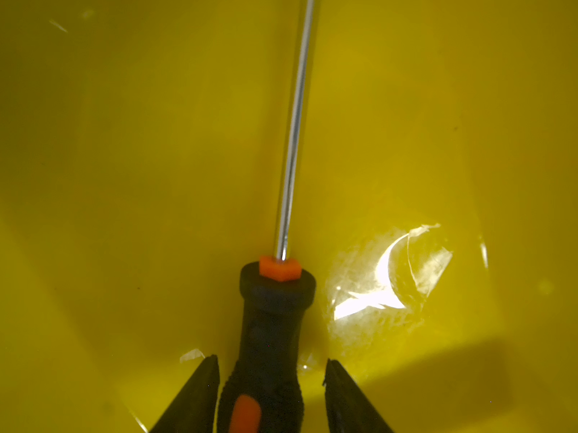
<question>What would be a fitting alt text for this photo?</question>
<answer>Screwdriver on a shiny yellow surface</answer>
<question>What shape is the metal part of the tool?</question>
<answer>A long, thin, straight rod</answer>
<question>In the actual world, pixel x=54, y=100 is how far from the yellow bin at x=86, y=188? Answer in mm. Leave out the unit.</question>
<answer>27</answer>
<question>does the screwdriver at x=275, y=322 sit further than 200 millimeters away from the lens
Write 1 for yes and 0 for no.</question>
<answer>0</answer>
<question>How far does the camera sit from pixel x=277, y=362? Answer in mm. Leave out the unit.</question>
<answer>78</answer>
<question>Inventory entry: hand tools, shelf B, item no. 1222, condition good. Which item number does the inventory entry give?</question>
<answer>Item no. 1222</answer>
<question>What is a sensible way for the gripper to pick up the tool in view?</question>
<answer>Grip it firmly by its thick handle rather than by the thin shaft.</answer>
